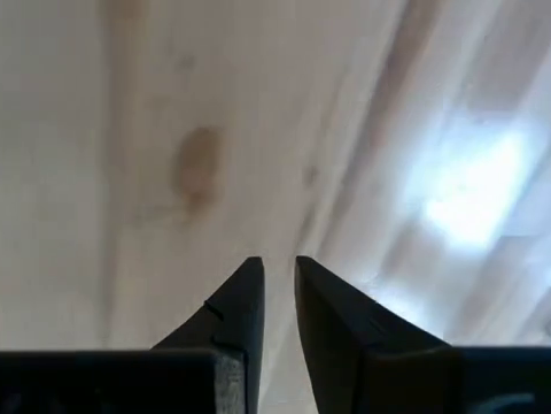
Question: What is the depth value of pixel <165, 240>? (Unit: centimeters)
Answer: roughly 14.2 cm

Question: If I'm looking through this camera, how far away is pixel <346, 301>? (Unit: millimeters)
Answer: roughly 77 mm

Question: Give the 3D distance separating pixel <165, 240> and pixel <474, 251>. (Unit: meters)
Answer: roughly 0.185 m

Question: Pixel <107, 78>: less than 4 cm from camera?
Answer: no

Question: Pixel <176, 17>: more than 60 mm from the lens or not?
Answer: yes

